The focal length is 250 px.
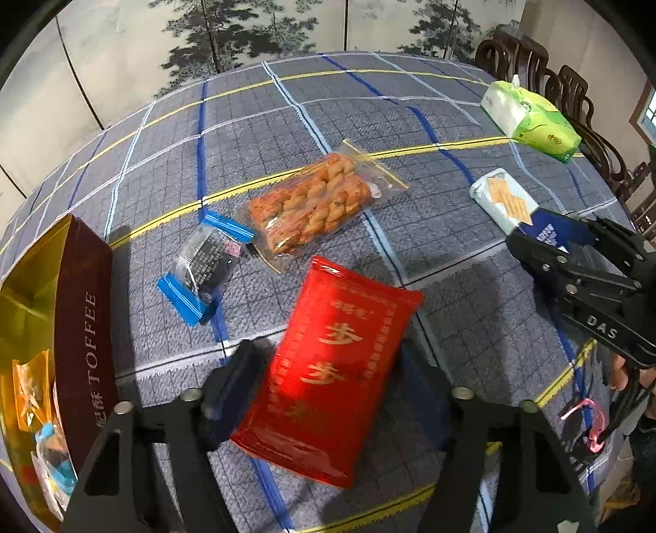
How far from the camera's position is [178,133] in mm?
214

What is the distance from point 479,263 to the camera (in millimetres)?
142

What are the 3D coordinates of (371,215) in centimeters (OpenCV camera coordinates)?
(2.9, -4.1, 15.7)

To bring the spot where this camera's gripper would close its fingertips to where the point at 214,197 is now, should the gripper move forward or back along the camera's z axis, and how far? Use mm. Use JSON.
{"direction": "forward", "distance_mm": 34}

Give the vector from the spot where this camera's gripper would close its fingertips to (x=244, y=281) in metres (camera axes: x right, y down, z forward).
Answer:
(-0.046, -0.034, 0.007)

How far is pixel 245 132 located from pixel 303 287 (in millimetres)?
174

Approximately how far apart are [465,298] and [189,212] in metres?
0.193

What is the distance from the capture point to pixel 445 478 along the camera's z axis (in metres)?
0.041

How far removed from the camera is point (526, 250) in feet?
0.425

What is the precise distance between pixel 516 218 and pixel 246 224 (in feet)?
0.601

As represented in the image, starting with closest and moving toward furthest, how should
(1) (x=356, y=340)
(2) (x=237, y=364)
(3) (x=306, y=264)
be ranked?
(2) (x=237, y=364)
(1) (x=356, y=340)
(3) (x=306, y=264)

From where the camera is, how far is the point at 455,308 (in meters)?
0.130

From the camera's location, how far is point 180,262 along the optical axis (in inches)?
4.77

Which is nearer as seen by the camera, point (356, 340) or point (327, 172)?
point (356, 340)

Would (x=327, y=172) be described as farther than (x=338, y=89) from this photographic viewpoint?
No

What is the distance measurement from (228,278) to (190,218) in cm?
6.3

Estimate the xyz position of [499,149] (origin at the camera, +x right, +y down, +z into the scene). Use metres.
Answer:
(0.185, -0.139, 0.197)

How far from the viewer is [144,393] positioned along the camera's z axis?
10.6 centimetres

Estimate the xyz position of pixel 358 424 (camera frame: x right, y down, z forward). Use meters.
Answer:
(0.014, 0.064, 0.097)

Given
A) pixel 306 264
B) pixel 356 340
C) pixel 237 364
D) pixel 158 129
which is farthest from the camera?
pixel 158 129

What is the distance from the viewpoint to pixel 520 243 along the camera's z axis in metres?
0.134

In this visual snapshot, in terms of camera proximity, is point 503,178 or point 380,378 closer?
point 380,378

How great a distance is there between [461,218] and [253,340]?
0.512 ft

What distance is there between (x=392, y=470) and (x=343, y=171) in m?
0.171

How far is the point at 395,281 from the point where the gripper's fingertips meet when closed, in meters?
0.051

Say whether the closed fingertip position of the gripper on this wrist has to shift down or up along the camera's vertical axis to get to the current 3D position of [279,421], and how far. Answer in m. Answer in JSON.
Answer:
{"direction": "down", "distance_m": 0.027}

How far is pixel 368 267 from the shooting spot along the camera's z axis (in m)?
0.141
